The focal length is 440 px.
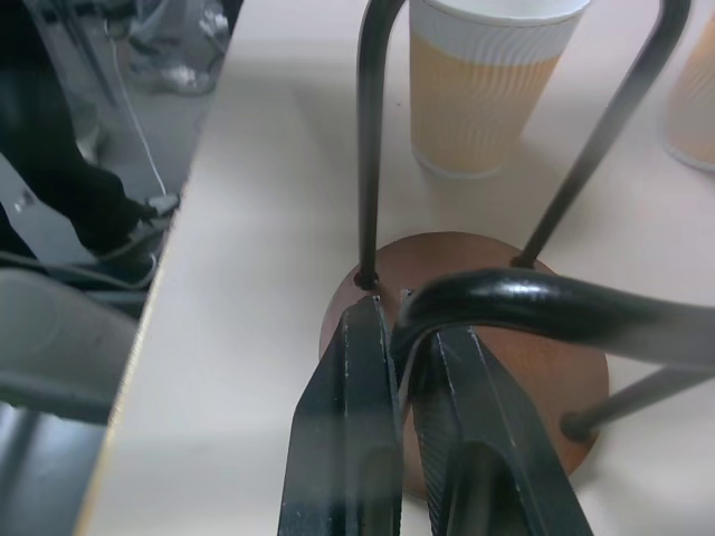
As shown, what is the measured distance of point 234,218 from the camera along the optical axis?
222 mm

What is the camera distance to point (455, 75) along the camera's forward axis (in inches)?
7.26

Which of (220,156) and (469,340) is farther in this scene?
(220,156)

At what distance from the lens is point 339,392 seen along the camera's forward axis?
0.068 m

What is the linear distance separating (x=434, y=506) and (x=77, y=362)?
1.148 ft

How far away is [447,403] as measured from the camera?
0.215ft

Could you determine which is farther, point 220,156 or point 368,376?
point 220,156

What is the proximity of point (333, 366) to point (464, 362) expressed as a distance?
0.070ft

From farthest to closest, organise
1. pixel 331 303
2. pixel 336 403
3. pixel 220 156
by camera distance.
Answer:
pixel 220 156 > pixel 331 303 > pixel 336 403

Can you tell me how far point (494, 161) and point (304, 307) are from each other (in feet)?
0.407

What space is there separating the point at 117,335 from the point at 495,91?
34.1cm

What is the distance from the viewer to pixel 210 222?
0.723 ft

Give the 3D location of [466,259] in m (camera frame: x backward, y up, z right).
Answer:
(-0.191, 0.004, 0.050)

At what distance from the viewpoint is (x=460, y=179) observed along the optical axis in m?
0.239

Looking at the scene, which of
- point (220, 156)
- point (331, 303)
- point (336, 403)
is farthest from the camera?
point (220, 156)

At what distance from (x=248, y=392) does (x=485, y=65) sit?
161 millimetres

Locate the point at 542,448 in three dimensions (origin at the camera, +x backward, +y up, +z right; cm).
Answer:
(-6.0, -2.5, 2.6)

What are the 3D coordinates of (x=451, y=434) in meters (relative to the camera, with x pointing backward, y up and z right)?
(-0.062, -0.024, 0.014)

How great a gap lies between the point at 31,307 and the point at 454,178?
1.029ft

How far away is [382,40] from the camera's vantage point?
92 millimetres

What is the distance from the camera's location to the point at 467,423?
0.201 ft

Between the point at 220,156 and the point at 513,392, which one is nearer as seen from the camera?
the point at 513,392

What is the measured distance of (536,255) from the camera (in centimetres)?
19.3
